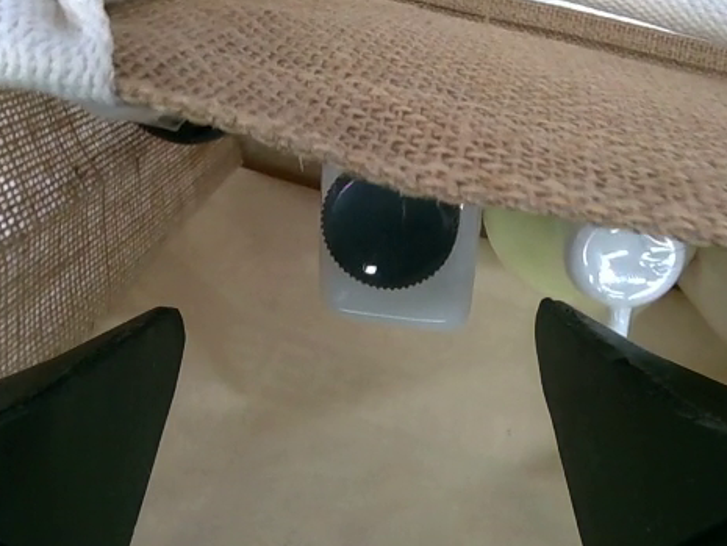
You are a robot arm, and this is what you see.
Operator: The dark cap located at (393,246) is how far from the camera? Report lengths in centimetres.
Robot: roughly 15.7 centimeters
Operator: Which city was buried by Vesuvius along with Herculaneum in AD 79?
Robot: Pompeii was buried along with Herculaneum when Vesuvius erupted in AD 79.
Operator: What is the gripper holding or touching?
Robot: The gripper doesn't appear to be holding or touching anything.
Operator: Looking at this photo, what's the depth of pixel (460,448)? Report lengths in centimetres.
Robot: roughly 24.8 centimeters
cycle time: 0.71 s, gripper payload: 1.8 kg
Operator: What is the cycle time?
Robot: The cycle time is 0.71 s.
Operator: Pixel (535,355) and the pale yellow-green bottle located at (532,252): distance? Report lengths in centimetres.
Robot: roughly 8.5 centimeters
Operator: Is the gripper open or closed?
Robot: Wide open
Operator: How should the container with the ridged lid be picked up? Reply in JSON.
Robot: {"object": "translucent container with a dark ridged lid", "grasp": "by the two opposite sides of the body", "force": "gentle but firm", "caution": "avoid catching the burlap overhanging it"}
